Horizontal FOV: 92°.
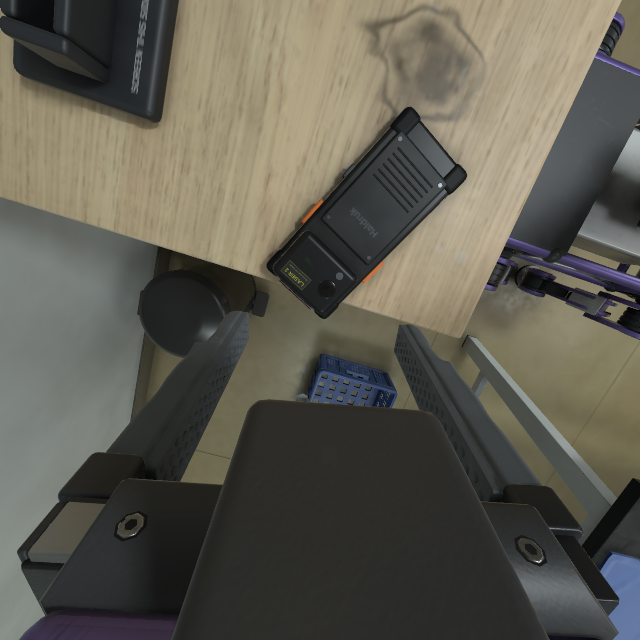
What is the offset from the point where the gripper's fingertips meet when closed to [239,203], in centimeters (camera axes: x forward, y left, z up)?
(8.9, 6.9, 10.5)

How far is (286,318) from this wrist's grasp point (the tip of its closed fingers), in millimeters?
1044

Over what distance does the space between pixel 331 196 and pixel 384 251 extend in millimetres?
61

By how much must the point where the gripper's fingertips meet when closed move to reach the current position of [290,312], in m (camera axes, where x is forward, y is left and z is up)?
(1.029, 0.117, 0.036)

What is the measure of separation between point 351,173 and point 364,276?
81 millimetres

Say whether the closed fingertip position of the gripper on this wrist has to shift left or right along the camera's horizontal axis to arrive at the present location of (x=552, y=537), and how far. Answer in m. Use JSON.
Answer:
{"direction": "right", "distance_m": 0.040}

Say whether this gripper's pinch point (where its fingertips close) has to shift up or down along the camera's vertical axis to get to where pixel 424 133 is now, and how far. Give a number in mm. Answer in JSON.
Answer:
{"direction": "up", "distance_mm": 146}

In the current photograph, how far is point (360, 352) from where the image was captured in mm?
1247

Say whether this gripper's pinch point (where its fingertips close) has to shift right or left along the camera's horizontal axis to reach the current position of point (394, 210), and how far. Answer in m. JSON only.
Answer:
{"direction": "right", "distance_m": 0.057}

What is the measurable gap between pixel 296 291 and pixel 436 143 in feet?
0.508

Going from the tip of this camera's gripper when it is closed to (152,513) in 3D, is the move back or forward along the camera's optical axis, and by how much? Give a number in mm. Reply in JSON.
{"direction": "back", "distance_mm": 116}

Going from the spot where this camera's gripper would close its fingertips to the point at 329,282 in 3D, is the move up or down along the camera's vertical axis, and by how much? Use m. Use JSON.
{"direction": "up", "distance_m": 0.037}

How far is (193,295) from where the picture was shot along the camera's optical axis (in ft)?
2.582

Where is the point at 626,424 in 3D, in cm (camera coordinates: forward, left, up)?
(135.3, -135.6, -46.2)

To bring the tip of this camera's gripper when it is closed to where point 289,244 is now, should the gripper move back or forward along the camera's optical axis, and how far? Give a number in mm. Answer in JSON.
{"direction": "forward", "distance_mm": 83}

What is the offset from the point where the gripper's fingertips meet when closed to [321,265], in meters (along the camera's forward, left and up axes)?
(0.078, 0.000, 0.050)

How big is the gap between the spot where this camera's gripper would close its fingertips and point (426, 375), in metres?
0.064

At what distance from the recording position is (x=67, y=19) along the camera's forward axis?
0.174 metres

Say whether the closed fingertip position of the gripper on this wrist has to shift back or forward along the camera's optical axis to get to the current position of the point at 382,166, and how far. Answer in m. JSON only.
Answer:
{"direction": "forward", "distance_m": 0.064}

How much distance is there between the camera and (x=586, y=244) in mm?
655
